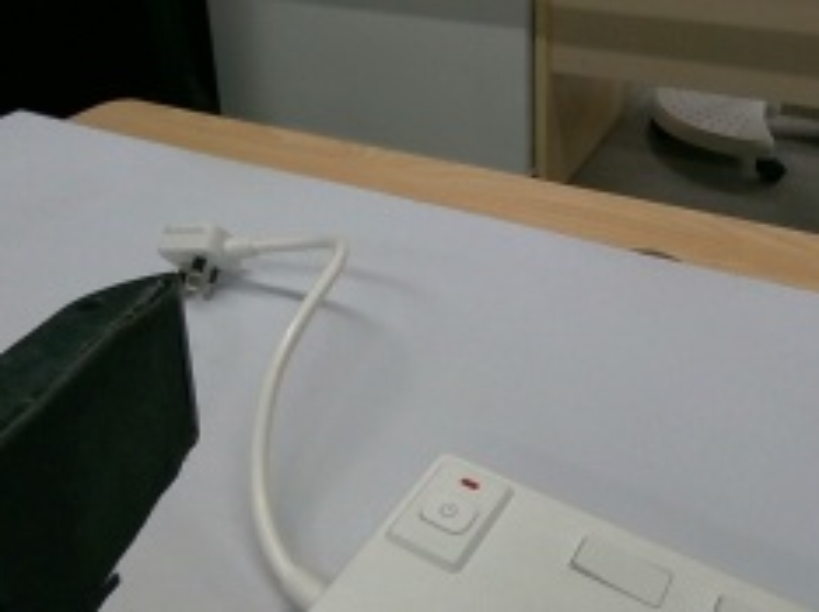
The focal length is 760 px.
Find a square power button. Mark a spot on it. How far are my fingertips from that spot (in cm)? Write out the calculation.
Where the fingertips would meet: pixel (541, 292), depth ~ 11.2 cm
Square power button: pixel (449, 515), depth ~ 25.3 cm
Ahead = object depth - fingertip depth = 25.3 - 11.2 = 14.1 cm
Right of the fingertips ~ -1.9 cm
Down from the fingertips ~ 8.3 cm
Total distance = sqrt(ahead**2 + right**2 + down**2) = sqrt(14.1**2 + (-1.9)**2 + 8.3**2) = 16.5 cm
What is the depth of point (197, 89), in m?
1.504
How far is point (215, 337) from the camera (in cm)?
38.0
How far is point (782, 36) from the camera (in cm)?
132.3
